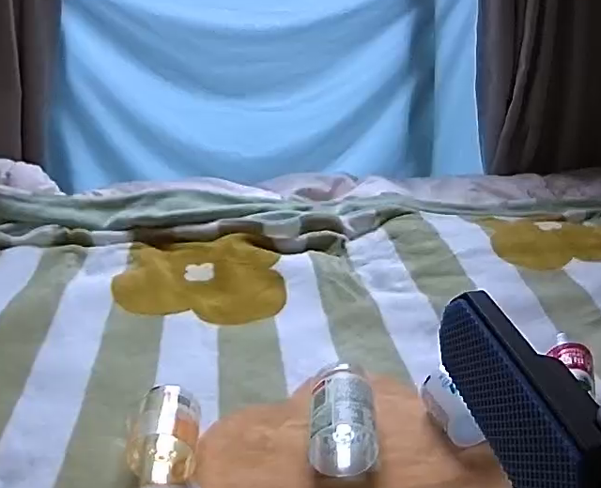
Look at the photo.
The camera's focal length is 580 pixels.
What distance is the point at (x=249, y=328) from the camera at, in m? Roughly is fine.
0.74 meters
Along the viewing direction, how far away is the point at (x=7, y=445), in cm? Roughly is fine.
50 centimeters
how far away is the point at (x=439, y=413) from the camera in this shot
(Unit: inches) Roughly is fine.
22 inches
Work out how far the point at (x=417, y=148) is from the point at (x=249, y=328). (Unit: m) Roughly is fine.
0.81 meters
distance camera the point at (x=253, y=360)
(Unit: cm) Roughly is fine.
68 centimeters
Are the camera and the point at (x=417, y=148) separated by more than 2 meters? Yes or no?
no
